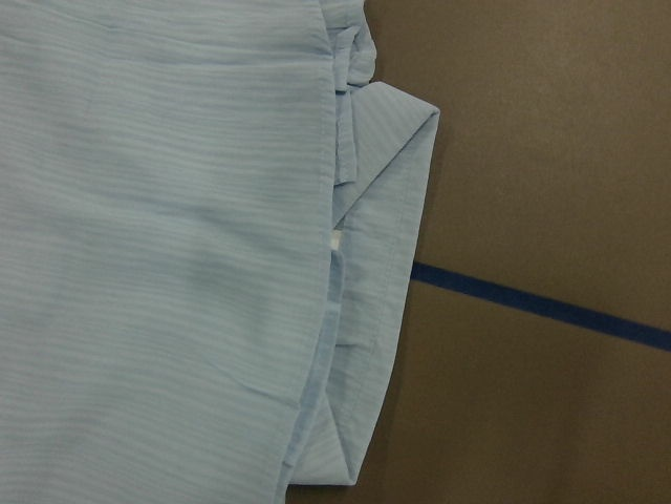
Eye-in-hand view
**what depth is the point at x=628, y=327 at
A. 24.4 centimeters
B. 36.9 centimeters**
A

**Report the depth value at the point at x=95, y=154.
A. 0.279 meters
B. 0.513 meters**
A

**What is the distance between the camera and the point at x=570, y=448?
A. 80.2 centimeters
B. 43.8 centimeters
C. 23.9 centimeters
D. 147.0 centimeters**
C

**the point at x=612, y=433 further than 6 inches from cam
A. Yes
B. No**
A

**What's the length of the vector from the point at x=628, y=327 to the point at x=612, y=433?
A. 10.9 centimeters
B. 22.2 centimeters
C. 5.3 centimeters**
C

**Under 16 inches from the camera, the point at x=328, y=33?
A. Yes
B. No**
A

